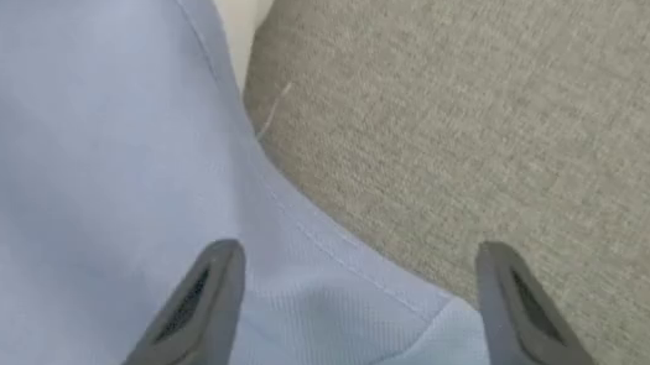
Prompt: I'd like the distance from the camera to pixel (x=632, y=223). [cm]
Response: About 14.9 cm.

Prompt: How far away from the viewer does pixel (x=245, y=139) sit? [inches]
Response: About 5.5 in.

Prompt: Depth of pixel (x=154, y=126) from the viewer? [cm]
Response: About 13.5 cm.

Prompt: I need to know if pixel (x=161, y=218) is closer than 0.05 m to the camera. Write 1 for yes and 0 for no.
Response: 0

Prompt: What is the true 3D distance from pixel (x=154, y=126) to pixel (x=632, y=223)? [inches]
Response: About 4.6 in.

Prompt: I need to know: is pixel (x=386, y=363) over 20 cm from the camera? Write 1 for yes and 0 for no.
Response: 0

